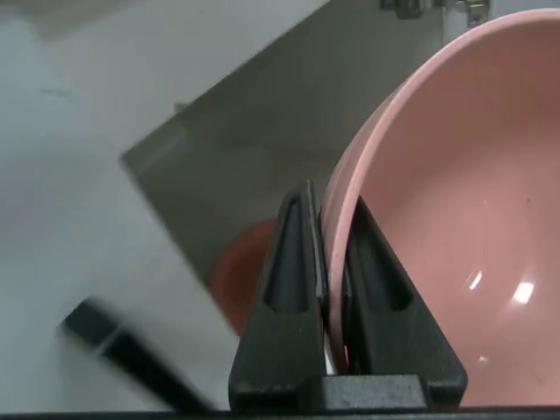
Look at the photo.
From the viewpoint of this photo, the point at (96, 68) is 11.6 cm away.
Of the point at (210, 230) and the point at (552, 214), the camera is closer to the point at (552, 214).
Relative to the camera, the point at (181, 239) sits at a depth of 55.5 cm.
